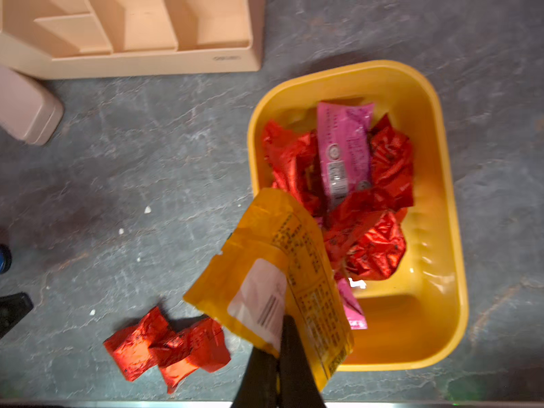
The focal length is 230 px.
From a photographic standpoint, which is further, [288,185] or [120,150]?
[120,150]

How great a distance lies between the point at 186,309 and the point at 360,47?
36.4 cm

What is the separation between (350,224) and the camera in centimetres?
17.6

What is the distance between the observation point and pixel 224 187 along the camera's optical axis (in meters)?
0.289

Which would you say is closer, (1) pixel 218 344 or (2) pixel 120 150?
(1) pixel 218 344

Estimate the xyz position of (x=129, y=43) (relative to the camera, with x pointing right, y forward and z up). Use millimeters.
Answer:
(-170, 273, 178)

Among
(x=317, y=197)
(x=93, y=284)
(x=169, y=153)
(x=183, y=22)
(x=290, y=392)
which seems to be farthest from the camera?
(x=93, y=284)

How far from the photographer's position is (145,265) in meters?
0.310

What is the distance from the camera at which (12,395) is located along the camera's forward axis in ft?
1.154

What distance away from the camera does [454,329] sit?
7.27 inches

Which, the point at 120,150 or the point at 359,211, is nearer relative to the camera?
the point at 359,211

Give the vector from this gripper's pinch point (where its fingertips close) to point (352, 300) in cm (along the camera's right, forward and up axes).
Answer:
(7.3, 11.9, -3.5)

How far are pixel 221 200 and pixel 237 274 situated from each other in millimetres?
220

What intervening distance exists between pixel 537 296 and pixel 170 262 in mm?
410

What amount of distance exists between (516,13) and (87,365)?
65.2cm

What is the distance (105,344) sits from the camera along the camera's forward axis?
0.289 metres

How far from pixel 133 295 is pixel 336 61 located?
378 millimetres

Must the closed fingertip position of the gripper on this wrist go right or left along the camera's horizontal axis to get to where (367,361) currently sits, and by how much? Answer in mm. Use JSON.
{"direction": "right", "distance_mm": 81}

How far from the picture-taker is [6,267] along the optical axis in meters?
0.346

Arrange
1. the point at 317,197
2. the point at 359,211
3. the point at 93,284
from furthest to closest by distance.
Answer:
the point at 93,284 → the point at 317,197 → the point at 359,211

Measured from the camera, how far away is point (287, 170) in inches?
7.40

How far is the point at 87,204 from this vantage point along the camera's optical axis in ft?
1.068

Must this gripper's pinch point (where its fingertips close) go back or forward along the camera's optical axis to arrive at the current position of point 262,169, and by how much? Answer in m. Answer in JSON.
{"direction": "forward", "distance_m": 0.126}

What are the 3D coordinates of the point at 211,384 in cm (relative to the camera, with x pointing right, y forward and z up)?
(-7.7, 29.4, -21.3)

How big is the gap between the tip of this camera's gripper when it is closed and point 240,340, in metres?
0.225

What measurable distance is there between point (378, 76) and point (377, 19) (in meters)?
0.106

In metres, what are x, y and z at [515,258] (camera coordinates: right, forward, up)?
(0.251, 0.231, -0.053)
